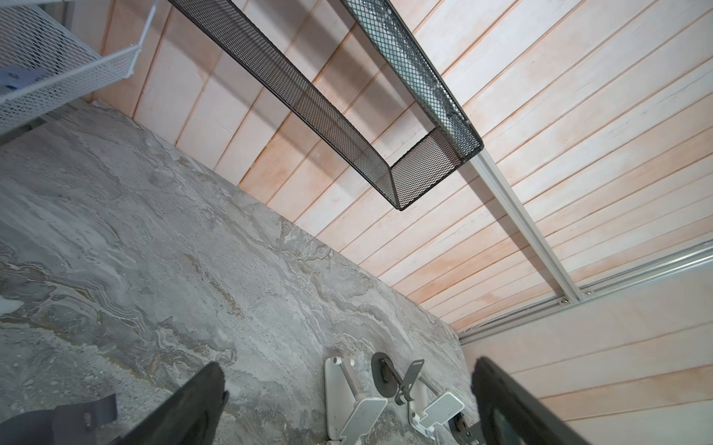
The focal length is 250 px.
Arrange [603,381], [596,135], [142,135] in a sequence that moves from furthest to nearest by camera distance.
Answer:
[603,381], [596,135], [142,135]

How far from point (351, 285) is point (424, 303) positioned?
1.091 ft

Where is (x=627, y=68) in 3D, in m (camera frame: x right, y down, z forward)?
(0.429, -0.228, 0.422)

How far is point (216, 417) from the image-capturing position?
8.5 centimetres

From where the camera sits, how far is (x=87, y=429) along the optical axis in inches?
8.00

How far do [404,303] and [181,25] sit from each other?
2.446 ft

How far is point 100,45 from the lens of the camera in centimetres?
35.4

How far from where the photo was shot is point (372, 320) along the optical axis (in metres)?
0.608

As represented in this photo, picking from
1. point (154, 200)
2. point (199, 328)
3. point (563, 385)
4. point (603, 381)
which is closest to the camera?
point (199, 328)

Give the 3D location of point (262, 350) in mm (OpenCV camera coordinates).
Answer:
(-144, 183, 377)

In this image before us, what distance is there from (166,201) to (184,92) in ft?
0.545

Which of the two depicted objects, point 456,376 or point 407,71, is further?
point 456,376

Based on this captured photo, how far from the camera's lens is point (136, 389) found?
0.846ft

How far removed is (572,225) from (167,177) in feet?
2.847

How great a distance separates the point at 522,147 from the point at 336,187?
0.368 metres

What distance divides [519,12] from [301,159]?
0.389 meters

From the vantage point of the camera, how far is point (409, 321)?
727mm

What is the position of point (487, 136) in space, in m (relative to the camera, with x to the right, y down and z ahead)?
(0.243, -0.149, 0.481)

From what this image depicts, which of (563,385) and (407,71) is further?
(563,385)

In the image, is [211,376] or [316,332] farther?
[316,332]

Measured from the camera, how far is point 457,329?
0.945 m

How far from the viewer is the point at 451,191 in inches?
21.89

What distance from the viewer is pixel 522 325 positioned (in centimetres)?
85.6
